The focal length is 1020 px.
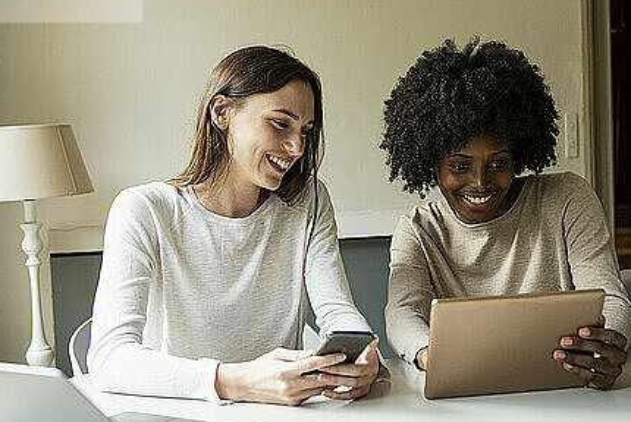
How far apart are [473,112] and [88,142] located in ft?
4.93

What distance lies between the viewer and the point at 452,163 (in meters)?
2.10

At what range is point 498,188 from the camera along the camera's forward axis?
6.79ft

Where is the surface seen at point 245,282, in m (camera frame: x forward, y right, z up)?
(2.02, -0.14, -0.14)

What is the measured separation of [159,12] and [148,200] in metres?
1.42

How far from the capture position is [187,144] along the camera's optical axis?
10.7ft

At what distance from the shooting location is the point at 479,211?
2.10m

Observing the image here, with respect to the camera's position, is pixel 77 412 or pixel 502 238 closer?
pixel 77 412

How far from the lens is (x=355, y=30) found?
3.32 metres

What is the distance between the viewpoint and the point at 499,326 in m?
1.60

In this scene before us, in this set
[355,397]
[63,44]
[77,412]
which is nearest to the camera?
[77,412]

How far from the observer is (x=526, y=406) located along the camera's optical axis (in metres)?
1.59

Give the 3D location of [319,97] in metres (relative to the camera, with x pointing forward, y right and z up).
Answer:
(2.13, 0.01, 0.24)

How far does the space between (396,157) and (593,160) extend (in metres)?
1.40

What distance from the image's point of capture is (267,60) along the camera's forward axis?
2.03m

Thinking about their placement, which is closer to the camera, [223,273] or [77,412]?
[77,412]

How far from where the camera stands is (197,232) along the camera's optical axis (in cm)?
200

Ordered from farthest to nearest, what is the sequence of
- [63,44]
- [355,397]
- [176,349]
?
[63,44] > [176,349] > [355,397]

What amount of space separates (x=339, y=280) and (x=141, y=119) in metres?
1.40

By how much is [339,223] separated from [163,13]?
2.85 ft

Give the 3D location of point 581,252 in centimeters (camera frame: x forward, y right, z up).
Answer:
(208, 55, -9)

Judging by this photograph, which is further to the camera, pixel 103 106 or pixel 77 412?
pixel 103 106

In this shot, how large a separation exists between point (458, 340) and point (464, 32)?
1.97 meters
